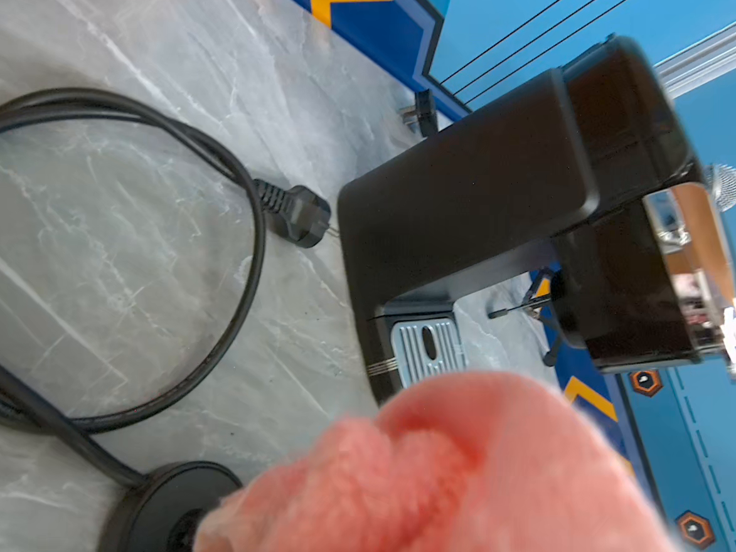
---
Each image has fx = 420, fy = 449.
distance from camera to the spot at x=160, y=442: 21 centimeters
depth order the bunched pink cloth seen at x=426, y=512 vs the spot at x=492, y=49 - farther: the spot at x=492, y=49
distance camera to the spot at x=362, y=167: 40 centimeters
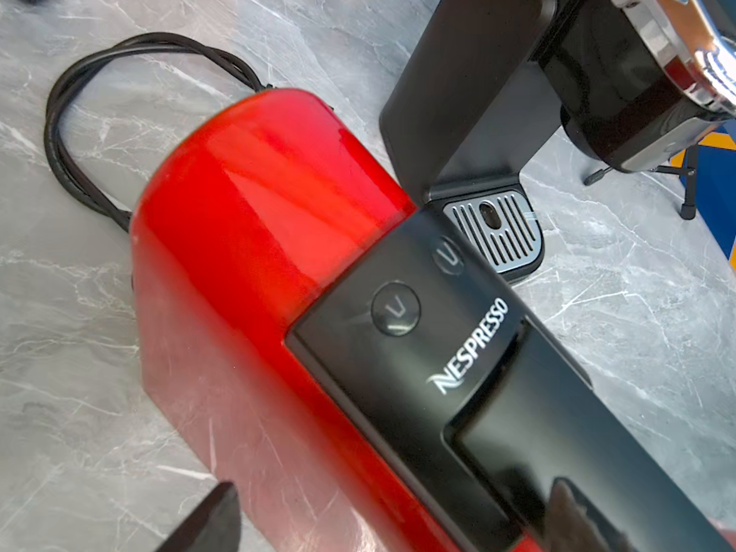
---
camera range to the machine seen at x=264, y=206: 12 centimeters
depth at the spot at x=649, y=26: 19 centimeters
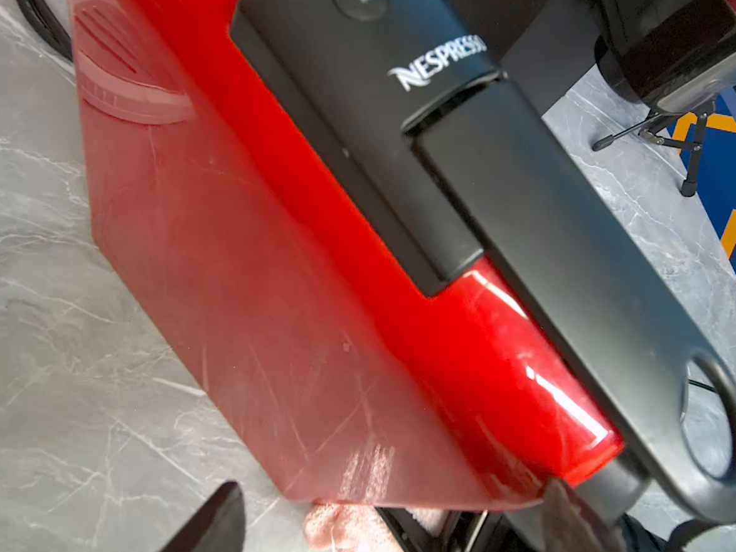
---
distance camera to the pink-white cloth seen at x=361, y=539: 24 centimeters
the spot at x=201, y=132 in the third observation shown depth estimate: 12 centimeters
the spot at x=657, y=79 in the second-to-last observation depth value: 20 centimeters
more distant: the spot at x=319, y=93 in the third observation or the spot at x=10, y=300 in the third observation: the spot at x=10, y=300 in the third observation
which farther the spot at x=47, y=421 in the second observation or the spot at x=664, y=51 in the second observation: the spot at x=47, y=421 in the second observation
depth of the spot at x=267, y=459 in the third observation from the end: 25 centimeters
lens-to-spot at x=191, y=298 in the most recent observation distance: 18 centimeters
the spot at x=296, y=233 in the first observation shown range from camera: 29 centimeters
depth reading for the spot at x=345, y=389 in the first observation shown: 30 centimeters
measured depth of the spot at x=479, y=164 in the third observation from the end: 28 centimeters
